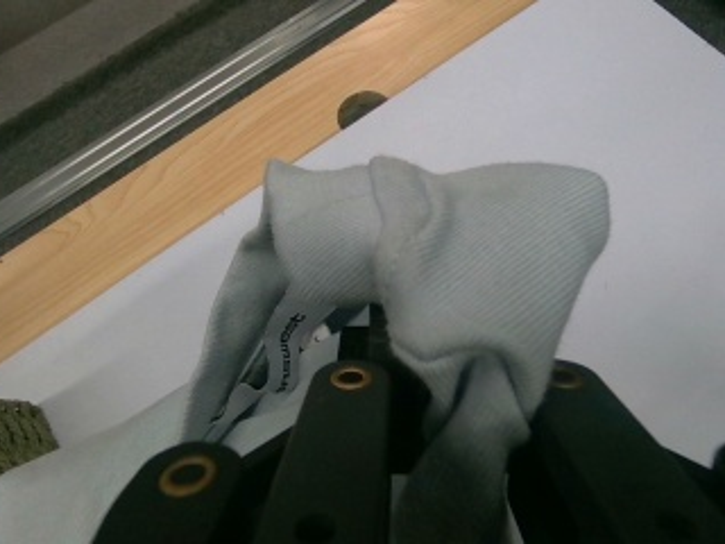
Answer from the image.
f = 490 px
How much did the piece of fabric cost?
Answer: The photo can't tell
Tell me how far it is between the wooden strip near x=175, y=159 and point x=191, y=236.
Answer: Roughly 9.1 centimetres
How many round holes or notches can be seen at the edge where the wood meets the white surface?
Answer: One
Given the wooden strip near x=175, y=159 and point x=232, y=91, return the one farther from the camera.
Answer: Point x=232, y=91
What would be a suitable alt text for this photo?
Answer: A black robotic gripper holds a pale grey-blue cloth garment above a white surface with a wooden edge.
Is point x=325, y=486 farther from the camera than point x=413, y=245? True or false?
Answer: False
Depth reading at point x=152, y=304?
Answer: Roughly 36.5 centimetres
